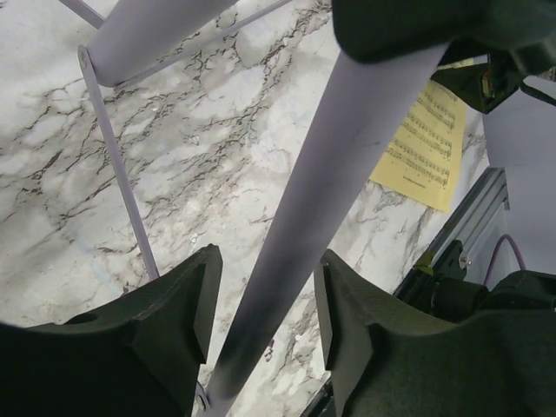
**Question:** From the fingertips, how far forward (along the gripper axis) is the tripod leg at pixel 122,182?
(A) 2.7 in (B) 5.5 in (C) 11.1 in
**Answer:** A

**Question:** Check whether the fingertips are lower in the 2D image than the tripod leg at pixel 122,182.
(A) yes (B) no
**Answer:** A

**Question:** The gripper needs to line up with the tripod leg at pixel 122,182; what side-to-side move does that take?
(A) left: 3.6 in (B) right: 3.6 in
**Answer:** A

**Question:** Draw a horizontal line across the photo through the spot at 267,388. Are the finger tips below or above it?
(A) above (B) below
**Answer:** A

